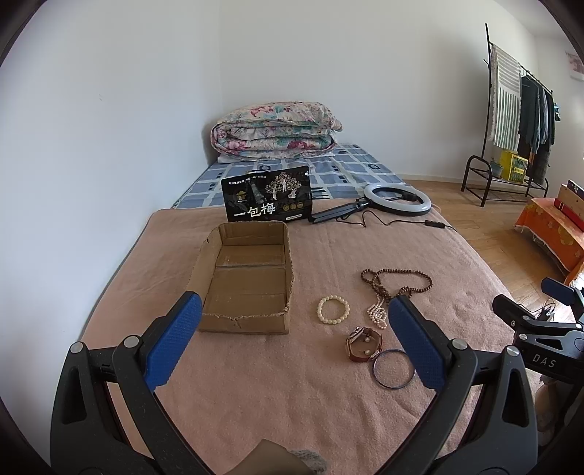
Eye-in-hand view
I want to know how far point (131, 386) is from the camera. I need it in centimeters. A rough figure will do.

4

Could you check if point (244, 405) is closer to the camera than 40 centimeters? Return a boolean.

true

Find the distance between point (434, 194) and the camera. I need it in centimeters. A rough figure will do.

161

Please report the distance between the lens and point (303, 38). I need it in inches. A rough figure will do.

49

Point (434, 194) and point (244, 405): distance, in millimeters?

1936

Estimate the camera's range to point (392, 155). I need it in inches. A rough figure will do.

69

